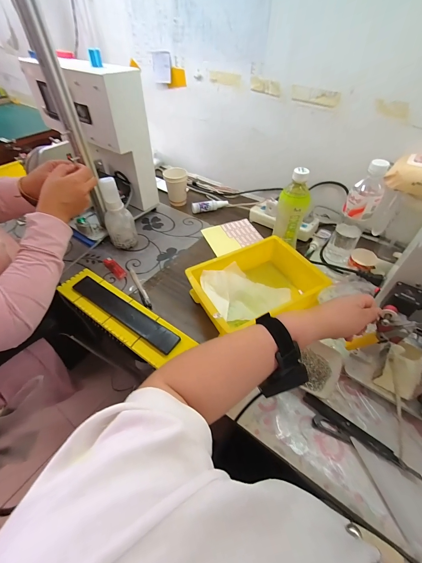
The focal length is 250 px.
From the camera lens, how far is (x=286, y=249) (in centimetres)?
56.0

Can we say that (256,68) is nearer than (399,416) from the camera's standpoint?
No

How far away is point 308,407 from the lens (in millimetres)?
402

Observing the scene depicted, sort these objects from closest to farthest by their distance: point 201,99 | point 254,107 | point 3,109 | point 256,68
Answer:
point 256,68
point 254,107
point 201,99
point 3,109

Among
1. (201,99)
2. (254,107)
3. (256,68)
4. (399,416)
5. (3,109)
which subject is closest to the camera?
(399,416)

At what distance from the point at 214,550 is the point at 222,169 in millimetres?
916

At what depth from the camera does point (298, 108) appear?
612 mm

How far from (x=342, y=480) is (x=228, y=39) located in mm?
912

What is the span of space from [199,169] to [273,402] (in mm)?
819

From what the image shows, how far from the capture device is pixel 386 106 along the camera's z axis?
19.97 inches

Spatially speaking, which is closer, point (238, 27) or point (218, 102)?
point (238, 27)

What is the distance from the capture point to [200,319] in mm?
525

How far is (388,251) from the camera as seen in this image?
644mm

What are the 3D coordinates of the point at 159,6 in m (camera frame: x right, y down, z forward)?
(-0.137, -0.728, 0.660)

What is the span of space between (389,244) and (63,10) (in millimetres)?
1270

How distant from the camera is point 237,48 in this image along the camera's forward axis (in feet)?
1.978

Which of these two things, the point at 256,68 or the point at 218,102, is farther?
the point at 218,102

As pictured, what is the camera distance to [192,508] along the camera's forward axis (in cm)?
13.8

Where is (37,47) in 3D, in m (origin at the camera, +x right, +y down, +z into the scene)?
(-0.289, -0.390, 0.415)

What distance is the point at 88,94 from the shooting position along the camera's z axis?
1.805 ft

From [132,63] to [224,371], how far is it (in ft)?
3.269

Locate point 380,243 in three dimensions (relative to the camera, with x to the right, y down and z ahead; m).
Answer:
(0.435, -0.098, 0.641)

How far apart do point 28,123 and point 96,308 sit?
1232mm
